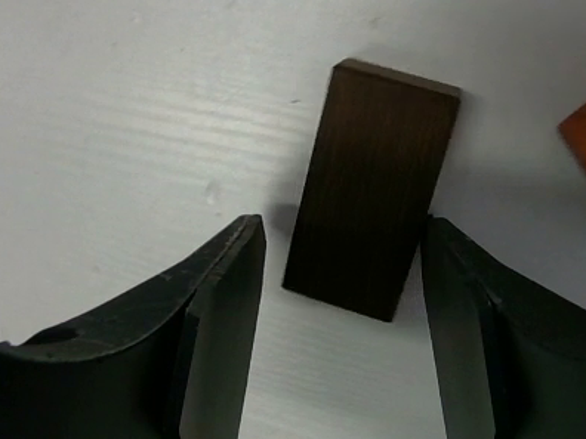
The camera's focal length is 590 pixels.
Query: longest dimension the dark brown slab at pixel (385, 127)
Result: 6.0 cm
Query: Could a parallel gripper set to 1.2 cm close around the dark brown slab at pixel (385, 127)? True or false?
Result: False
